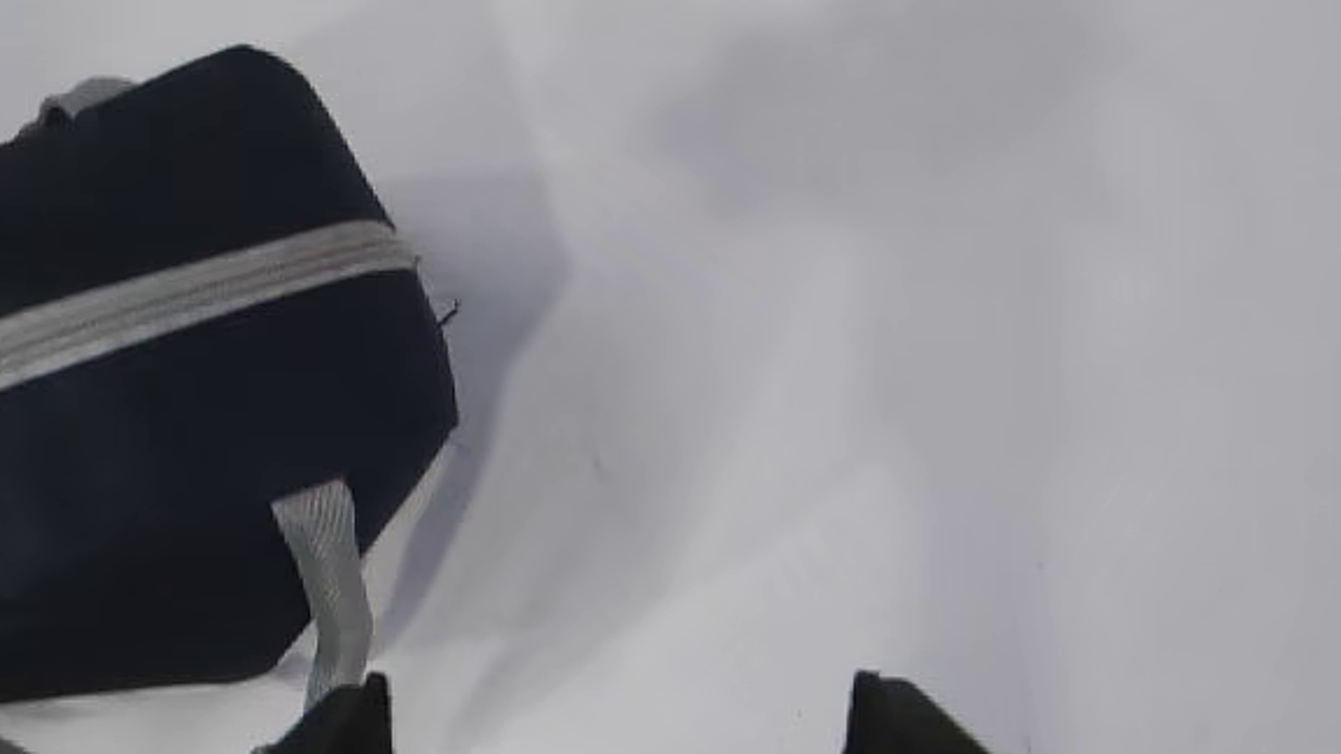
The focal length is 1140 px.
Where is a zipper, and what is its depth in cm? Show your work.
Pixel: (31, 344)
Edge pixels: (125, 281), (143, 341)
Size in the image = √((143 − 125)² + (341 − 281)²) = 63 px
Real size ≈ 1.6 cm
Depth = focal length × real size ÷ size in the image = 1140 × 1.6 ÷ 63 = 29.0 cm
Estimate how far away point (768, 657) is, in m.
0.454
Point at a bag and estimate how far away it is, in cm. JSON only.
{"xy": [166, 391], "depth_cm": 28.1}
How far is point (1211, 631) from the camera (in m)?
0.453
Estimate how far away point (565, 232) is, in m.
0.502
